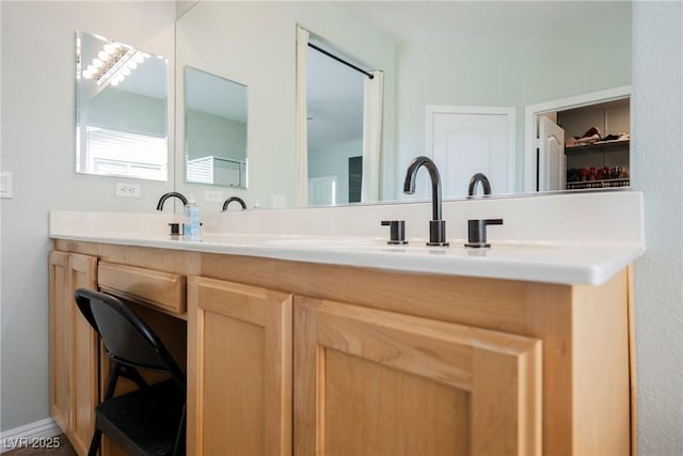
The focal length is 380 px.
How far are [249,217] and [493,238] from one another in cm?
113

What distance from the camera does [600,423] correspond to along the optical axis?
0.56 m

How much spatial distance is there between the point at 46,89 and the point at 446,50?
177cm

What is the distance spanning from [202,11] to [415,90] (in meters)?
1.56

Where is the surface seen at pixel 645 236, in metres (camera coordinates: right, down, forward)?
(0.62, 0.02, 0.78)

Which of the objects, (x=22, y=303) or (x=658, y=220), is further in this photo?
(x=22, y=303)

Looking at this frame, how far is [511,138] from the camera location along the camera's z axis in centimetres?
104

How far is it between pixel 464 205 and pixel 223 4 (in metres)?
1.83

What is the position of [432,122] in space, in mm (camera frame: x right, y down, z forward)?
(288, -334, 1202)

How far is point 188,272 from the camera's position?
979 millimetres

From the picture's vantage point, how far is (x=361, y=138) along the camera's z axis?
56.2 inches

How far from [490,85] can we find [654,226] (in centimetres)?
55

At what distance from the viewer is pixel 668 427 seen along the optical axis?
2.51ft

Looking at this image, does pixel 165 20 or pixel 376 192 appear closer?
pixel 376 192

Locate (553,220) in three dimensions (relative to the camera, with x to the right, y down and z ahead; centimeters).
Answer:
(49, -2, 89)

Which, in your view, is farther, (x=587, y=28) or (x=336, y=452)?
(x=587, y=28)

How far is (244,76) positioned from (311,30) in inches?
20.6

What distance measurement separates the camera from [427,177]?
1197mm

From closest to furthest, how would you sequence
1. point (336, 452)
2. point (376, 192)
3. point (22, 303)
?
point (336, 452)
point (376, 192)
point (22, 303)

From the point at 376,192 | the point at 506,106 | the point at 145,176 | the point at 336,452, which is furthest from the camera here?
the point at 145,176

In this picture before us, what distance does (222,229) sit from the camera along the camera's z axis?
6.34ft

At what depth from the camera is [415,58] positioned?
1.27 m

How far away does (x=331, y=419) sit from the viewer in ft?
2.12
